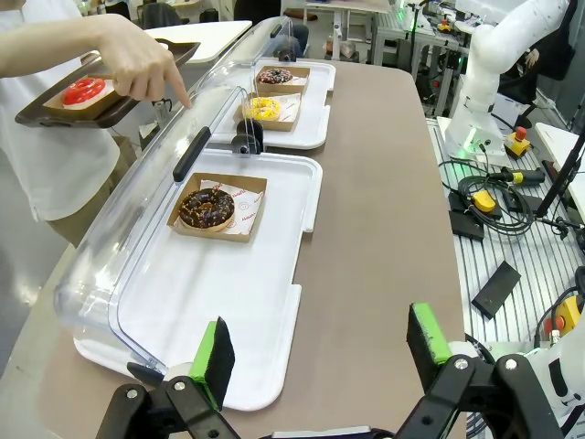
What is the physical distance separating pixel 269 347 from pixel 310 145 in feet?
1.34

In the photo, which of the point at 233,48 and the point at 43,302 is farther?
the point at 43,302

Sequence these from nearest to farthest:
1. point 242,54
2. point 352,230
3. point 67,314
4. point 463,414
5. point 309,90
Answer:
point 67,314
point 463,414
point 352,230
point 242,54
point 309,90

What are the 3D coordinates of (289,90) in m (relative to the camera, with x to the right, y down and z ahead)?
(-0.005, -0.352, 0.825)

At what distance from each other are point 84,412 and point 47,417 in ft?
0.24

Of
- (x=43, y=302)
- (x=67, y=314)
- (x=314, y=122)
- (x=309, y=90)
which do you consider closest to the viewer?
(x=67, y=314)

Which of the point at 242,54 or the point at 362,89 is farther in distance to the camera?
the point at 362,89

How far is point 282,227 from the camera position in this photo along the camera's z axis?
1.771ft

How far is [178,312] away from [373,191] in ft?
1.31

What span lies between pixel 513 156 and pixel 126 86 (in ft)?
3.67

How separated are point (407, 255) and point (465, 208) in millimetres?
363

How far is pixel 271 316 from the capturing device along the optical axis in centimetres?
43.6

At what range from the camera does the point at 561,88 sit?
2.51 metres

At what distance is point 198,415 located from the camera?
79 mm

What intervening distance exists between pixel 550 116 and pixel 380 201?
346.3cm

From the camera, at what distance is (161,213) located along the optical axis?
1.034ft

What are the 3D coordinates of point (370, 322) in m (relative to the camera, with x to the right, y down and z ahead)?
(0.110, 0.136, 0.437)

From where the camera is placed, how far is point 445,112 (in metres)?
2.45

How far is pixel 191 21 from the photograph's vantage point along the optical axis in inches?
135.32

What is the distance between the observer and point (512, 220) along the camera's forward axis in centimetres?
74.6

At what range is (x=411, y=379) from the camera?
1.245 ft

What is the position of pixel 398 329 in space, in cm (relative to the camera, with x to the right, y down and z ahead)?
(15.0, 14.7, 42.8)
